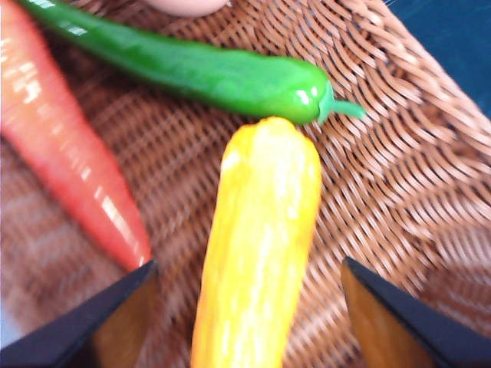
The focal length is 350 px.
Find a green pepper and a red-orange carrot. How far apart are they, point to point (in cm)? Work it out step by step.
Green pepper: at (215, 72), depth ~ 17.5 cm
Red-orange carrot: at (69, 154), depth ~ 16.4 cm
Offset across the image ~ 7.9 cm
Depth offset = 17.5 - 16.4 = 1.1 cm
Total distance = sqrt(offset across the image**2 + depth offset**2) = sqrt(7.9**2 + 1.1**2) = 8.0 cm
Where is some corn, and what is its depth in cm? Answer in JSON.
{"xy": [261, 245], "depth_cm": 14.4}
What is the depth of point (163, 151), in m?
0.200
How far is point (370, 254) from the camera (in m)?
0.193
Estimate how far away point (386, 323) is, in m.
0.089
